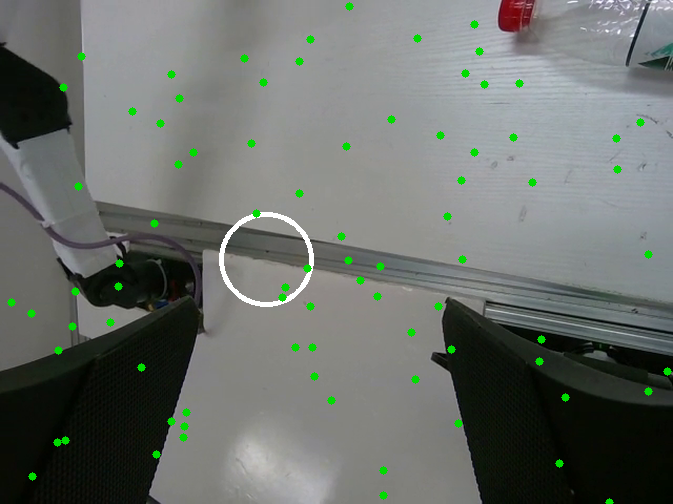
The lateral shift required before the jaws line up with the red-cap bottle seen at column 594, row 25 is 18.7 cm right.
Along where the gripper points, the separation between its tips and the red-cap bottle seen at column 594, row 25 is 22.9 cm.
